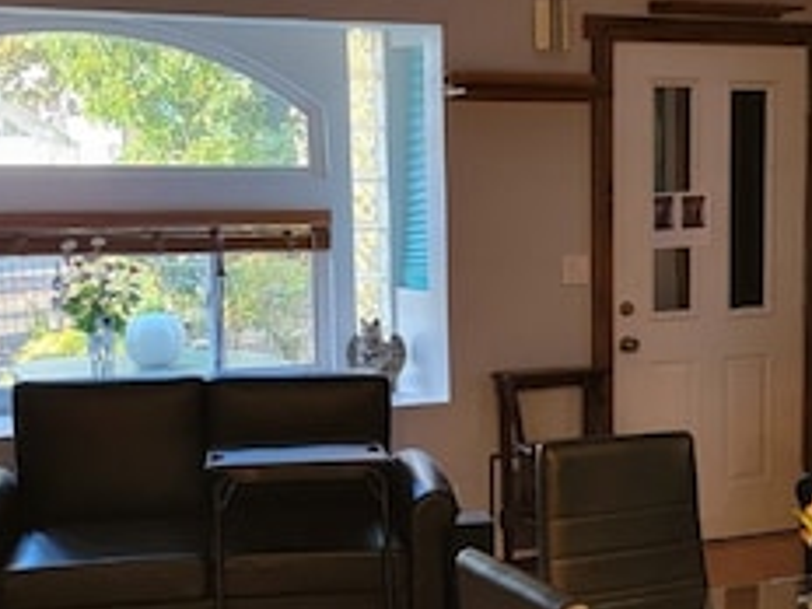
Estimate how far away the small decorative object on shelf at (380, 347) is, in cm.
535.5
